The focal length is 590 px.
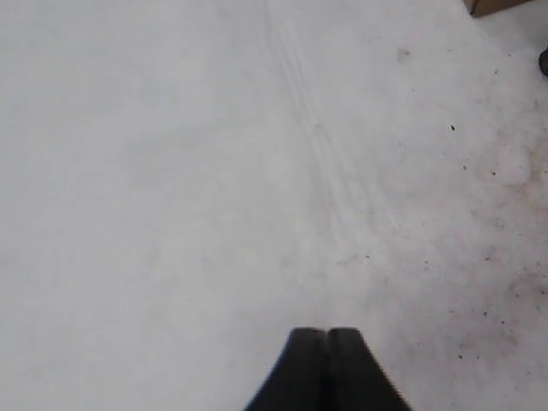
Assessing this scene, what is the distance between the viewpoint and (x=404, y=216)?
0.298m

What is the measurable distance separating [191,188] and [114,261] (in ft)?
0.179

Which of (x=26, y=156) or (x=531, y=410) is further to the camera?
(x=26, y=156)

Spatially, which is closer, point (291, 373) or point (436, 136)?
point (291, 373)

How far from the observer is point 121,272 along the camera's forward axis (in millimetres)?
306

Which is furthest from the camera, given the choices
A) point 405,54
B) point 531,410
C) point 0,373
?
point 405,54

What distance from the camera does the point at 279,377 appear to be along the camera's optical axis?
94mm

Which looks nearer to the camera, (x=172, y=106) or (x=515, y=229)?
(x=515, y=229)

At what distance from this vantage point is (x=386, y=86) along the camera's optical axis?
32.6cm

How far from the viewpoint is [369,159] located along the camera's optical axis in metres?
0.311

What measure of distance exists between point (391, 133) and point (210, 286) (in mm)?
126

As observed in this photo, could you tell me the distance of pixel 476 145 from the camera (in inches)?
12.07

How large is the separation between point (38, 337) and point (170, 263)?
7.2cm

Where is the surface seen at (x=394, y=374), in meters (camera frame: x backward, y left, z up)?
(-0.271, -0.056, -0.079)

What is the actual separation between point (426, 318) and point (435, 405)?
3.9 cm

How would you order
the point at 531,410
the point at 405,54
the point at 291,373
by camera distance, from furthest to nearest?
the point at 405,54 > the point at 531,410 > the point at 291,373

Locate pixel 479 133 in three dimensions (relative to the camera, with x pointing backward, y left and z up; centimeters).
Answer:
(-30.9, -11.0, 3.9)

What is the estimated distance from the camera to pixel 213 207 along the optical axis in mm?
313

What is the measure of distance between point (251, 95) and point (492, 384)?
19.6 centimetres

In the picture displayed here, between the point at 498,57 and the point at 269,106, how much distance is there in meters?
0.132

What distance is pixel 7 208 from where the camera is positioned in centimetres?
32.8

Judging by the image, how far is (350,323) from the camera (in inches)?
11.09

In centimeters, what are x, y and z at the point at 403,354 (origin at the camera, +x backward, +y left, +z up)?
(-27.4, -6.1, -7.0)
